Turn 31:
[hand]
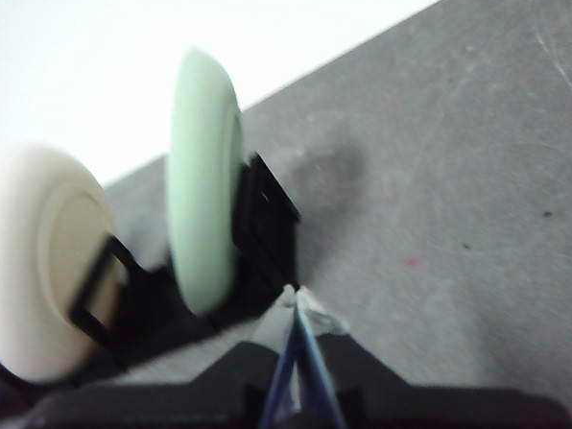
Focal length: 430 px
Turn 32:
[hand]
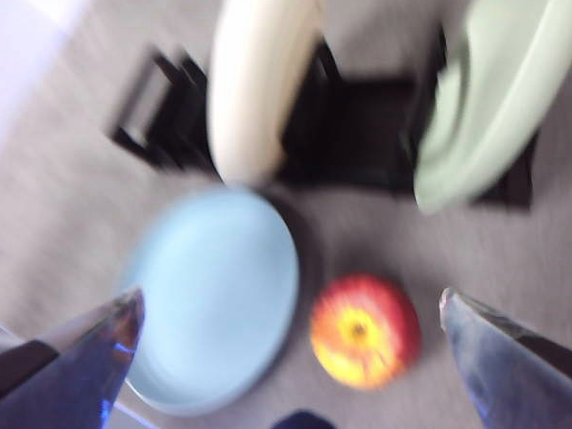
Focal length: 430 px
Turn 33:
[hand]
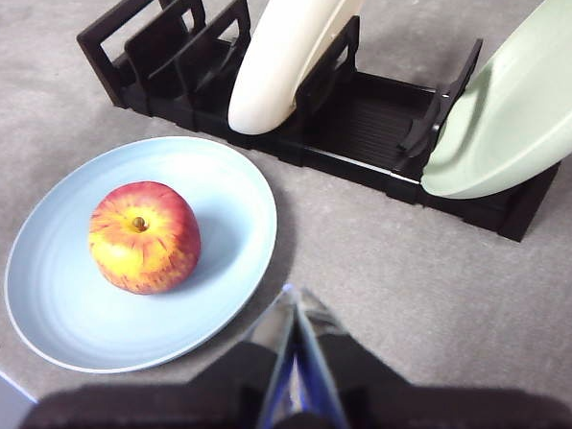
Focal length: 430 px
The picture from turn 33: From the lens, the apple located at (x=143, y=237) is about 10.6 in away.
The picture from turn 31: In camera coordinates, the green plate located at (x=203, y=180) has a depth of 10.2 in.
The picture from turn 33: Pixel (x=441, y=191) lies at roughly 10.8 in from the camera.
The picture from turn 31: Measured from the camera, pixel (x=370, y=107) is 20.6 in away.
